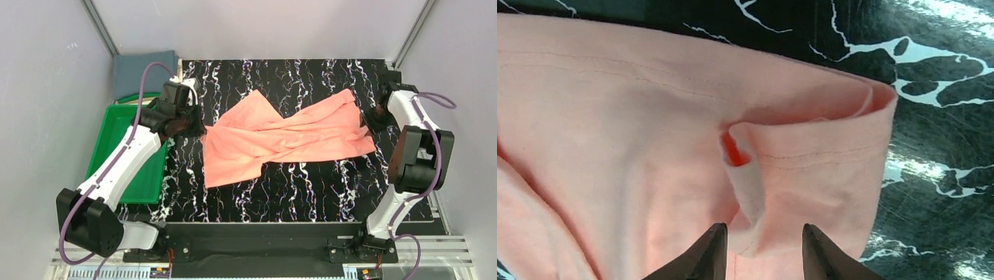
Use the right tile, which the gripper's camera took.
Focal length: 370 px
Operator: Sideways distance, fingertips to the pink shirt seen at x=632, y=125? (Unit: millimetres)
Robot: Left: 66 mm.
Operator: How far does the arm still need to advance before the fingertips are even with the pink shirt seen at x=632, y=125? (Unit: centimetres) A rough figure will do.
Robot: 6 cm.
